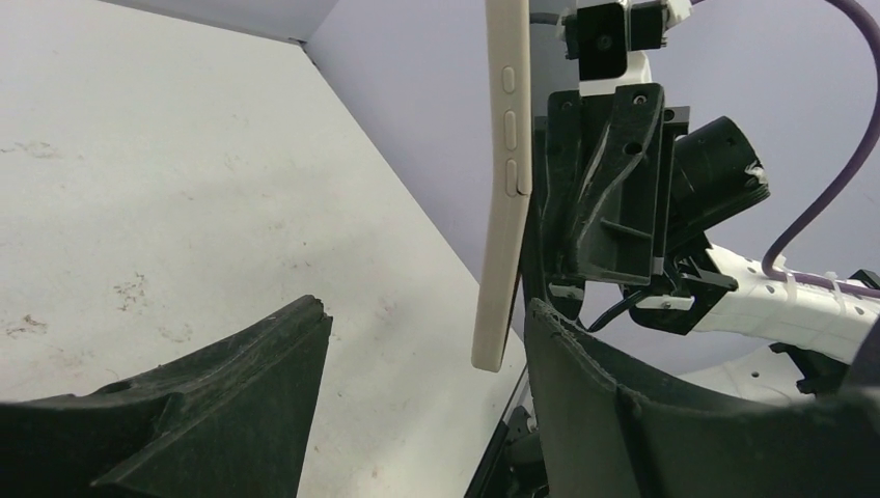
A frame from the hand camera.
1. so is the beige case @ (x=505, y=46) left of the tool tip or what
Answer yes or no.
no
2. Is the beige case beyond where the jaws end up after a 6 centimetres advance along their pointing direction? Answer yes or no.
no
